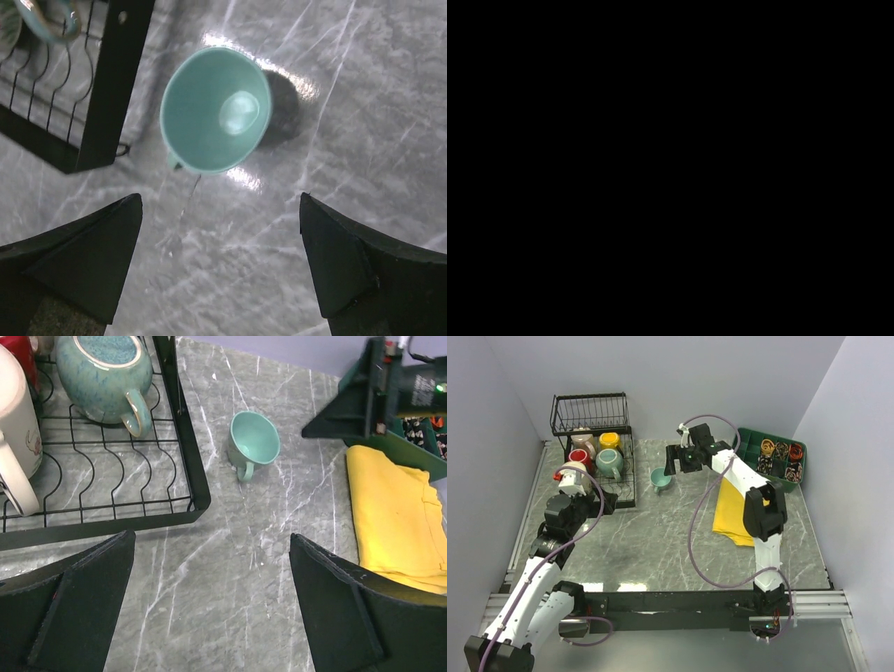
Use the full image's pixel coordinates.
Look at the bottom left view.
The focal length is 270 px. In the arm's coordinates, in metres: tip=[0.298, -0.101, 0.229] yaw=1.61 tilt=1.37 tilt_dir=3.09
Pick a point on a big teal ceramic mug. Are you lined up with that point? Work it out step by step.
Big teal ceramic mug: pixel (105, 371)
Where the gripper would land, going straight down: (145, 594)
Error right in the image ≈ -0.090 m
Error up in the image ≈ 0.207 m
Image right, in the arm's axes = (cos(yaw), sin(yaw)) = (cos(1.61), sin(1.61)) = (-0.039, 0.999)
Image up, in the arm's axes = (-sin(yaw), cos(yaw)) = (-0.999, -0.039)
Move = error right × image right + error up × image up = -0.090 × (-0.039, 0.999) + 0.207 × (-0.999, -0.039) = (-0.203, -0.098) m
Goal = tip + move = (0.298, -0.101) + (-0.203, -0.098) = (0.095, -0.199) m
Length of the move = √((-0.203)² + (-0.098)²) = 0.225 m
Lined up (within 0.02 m)? 0.225 ≥ 0.02, so no
